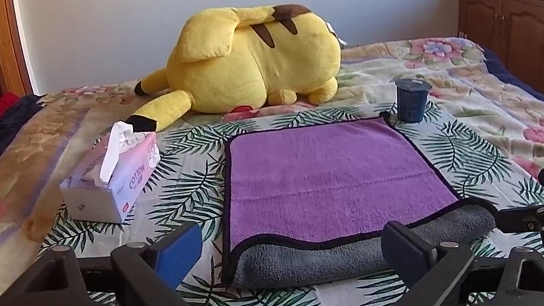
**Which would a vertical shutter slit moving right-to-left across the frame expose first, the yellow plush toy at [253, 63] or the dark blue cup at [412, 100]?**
The dark blue cup

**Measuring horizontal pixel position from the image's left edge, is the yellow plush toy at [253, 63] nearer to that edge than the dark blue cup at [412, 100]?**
Yes

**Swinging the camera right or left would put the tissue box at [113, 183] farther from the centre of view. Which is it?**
Right

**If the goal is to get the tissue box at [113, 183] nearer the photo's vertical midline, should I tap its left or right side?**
Left

